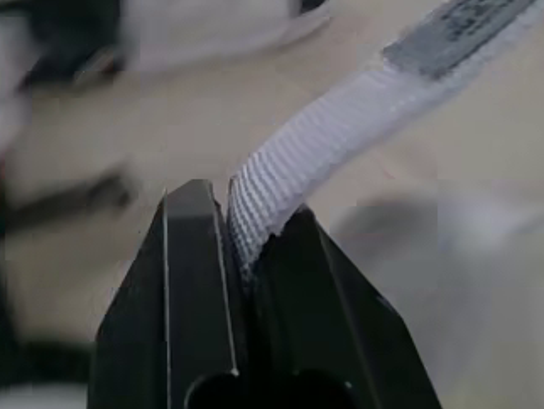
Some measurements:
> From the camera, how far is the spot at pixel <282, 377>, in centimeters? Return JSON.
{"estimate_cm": 6.5}
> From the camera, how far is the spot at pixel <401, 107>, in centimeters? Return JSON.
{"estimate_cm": 7.6}
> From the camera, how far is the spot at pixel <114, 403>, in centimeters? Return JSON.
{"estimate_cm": 6.1}
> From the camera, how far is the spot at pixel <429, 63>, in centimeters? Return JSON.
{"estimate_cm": 7.8}
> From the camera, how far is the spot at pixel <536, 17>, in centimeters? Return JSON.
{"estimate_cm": 8.1}
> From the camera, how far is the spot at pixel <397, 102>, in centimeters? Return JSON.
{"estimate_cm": 7.6}
